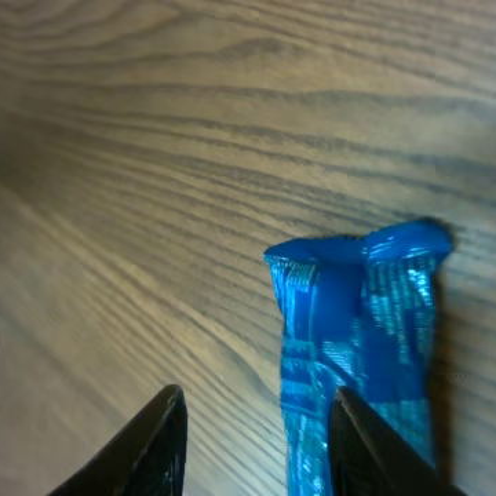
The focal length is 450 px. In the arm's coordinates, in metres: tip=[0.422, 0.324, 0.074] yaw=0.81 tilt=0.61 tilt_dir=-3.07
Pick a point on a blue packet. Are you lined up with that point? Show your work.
Blue packet: pixel (352, 283)
Going straight down, the gripper lands at: (330, 352)
Gap right in the picture ≈ 0.005 m
Gap up in the picture ≈ 0.021 m
Picture right, in the arm's axes = (cos(yaw), sin(yaw)) = (cos(0.81), sin(0.81)) = (0.689, 0.724)
Picture up, in the arm's axes = (-sin(yaw), cos(yaw)) = (-0.724, 0.689)
Move = gap right * picture right + gap up * picture up = 0.005 * (0.689, 0.724) + 0.021 * (-0.724, 0.689) = (-0.012, 0.018) m
Target = tip + move = (0.422, 0.324) + (-0.012, 0.018) = (0.410, 0.342) m
Length of the move = sqrt((-0.012)^2 + 0.018^2) = 0.022 m
Lined up (within 0.02 m)? 0.022 >= 0.02, so no
